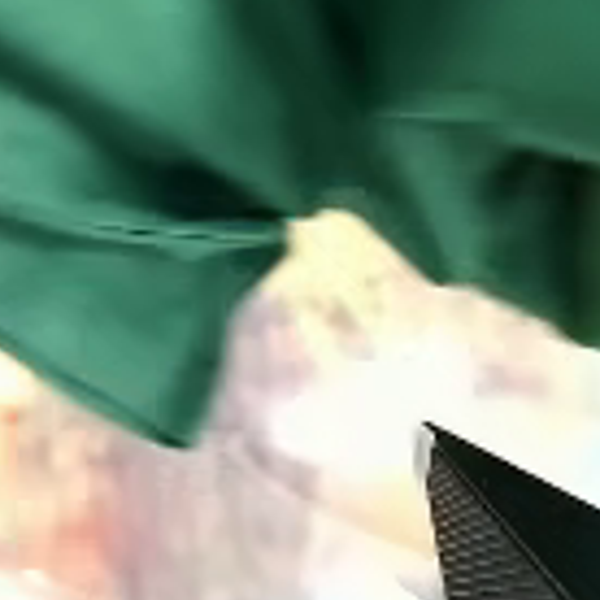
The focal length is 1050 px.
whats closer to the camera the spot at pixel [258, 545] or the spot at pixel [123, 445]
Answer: spot at pixel [123, 445]
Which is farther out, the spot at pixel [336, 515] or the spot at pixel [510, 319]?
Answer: spot at pixel [510, 319]
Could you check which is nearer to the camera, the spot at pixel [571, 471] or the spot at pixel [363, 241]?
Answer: spot at pixel [363, 241]
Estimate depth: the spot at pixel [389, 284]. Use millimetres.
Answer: 368
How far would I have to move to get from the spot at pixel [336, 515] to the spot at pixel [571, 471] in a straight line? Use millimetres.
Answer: 200
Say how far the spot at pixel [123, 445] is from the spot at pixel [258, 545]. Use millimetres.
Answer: 81
